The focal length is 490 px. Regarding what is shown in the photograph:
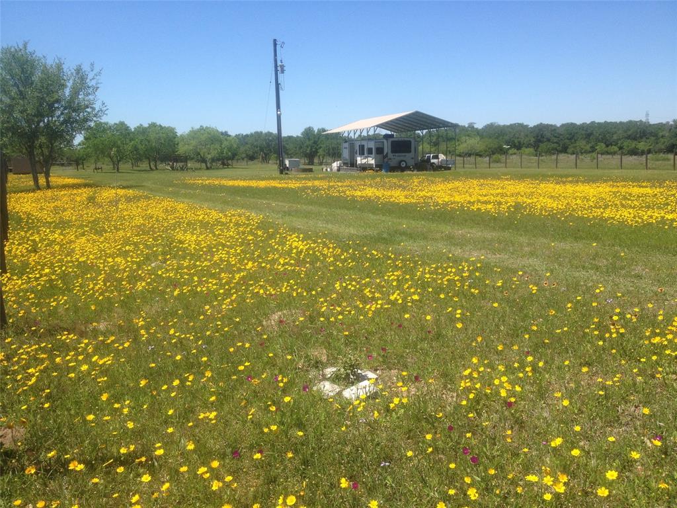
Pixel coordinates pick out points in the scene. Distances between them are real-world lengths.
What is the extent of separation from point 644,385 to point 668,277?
13.4 feet

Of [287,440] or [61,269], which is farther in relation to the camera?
[61,269]

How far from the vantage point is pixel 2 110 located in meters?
30.5

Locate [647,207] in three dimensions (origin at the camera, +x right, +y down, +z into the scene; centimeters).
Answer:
(932, -140, 1479)

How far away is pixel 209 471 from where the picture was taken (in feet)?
11.7

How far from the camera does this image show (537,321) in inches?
227

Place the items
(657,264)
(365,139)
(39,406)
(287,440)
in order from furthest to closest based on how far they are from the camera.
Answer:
(365,139) > (657,264) > (39,406) > (287,440)

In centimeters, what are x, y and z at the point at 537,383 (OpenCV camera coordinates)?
(177, 115, 438)

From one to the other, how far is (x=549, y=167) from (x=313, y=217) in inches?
1516

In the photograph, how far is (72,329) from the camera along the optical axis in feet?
22.9

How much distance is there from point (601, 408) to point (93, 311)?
7.01 metres

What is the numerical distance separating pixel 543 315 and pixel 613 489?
3097 millimetres

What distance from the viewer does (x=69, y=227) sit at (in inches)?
647

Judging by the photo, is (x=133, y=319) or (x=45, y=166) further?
(x=45, y=166)

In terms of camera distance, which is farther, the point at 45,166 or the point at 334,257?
the point at 45,166

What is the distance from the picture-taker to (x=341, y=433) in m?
3.85

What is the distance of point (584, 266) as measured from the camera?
8367 millimetres

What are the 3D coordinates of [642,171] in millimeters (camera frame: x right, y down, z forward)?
(20826, -5630, 33562)

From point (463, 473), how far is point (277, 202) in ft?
61.6

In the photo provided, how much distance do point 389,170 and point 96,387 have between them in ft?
129

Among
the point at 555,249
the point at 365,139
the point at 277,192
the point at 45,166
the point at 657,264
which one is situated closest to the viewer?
the point at 657,264

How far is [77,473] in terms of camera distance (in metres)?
3.61

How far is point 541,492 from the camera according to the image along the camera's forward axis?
3061 mm
